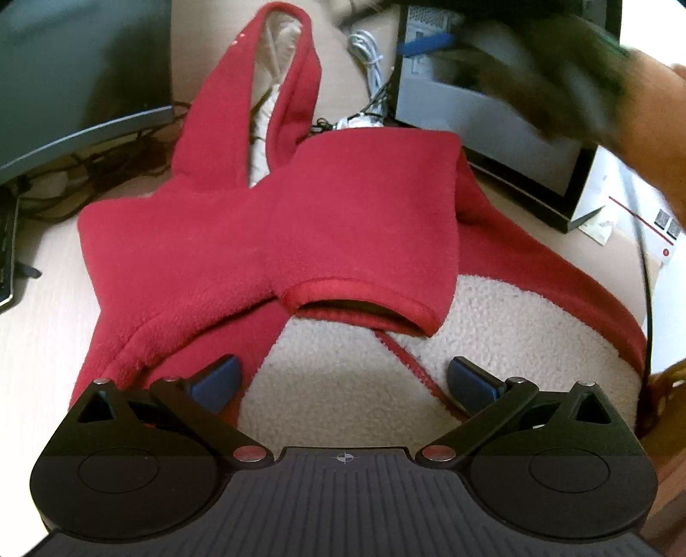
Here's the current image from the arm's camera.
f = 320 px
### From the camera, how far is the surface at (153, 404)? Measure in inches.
3.0 inches or so.

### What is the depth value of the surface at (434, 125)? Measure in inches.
I'd estimate 17.2 inches.

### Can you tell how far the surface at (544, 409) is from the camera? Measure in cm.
Depth: 7.6 centimeters.

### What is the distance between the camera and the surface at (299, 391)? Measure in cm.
Somewhere near 15.6 centimeters.

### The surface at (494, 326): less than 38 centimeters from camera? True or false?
true

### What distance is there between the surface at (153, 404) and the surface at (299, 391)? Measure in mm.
Close to 88 millimeters.

